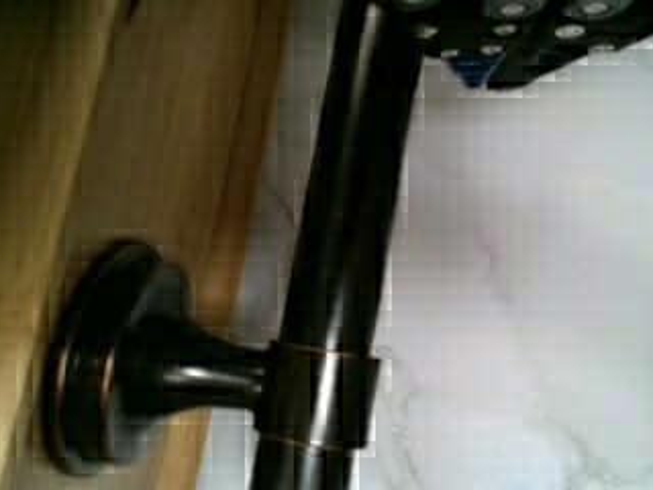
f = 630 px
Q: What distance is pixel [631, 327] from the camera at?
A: 21.6 centimetres
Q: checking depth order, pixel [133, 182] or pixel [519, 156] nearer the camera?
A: pixel [133, 182]
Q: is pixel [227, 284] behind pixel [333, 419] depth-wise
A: yes
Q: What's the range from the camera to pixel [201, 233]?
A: 19.0 centimetres
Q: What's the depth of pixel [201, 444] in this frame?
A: 22.0 centimetres
